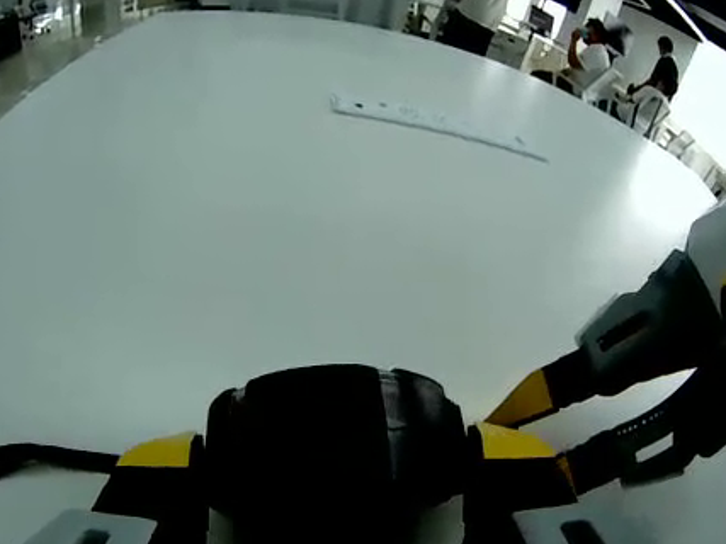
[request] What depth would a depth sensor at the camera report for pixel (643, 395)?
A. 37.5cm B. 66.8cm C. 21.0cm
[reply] C. 21.0cm
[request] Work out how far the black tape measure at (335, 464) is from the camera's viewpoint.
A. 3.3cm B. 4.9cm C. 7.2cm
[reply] C. 7.2cm
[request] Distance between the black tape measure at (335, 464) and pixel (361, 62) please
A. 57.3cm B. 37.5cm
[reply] A. 57.3cm
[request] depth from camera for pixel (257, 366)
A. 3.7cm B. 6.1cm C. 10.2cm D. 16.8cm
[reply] D. 16.8cm
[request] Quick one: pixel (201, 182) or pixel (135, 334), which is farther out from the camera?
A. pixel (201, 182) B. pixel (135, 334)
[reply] A. pixel (201, 182)
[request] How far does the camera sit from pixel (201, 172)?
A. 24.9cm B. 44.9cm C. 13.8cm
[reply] A. 24.9cm
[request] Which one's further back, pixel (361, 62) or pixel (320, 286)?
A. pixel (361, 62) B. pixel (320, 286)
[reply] A. pixel (361, 62)
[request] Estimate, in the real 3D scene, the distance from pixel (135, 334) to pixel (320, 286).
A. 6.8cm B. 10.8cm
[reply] B. 10.8cm
